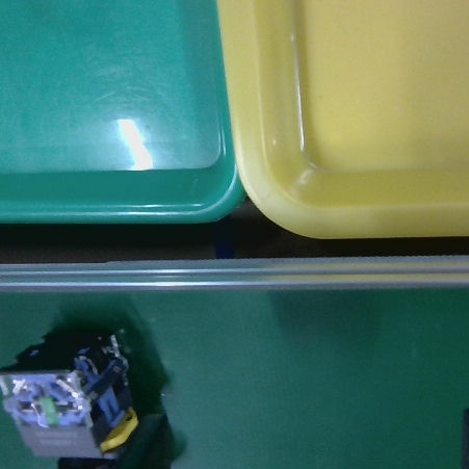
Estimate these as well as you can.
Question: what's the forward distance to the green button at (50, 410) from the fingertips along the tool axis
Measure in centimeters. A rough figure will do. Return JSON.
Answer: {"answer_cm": 4}

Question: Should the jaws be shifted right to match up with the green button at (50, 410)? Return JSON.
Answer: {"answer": false}

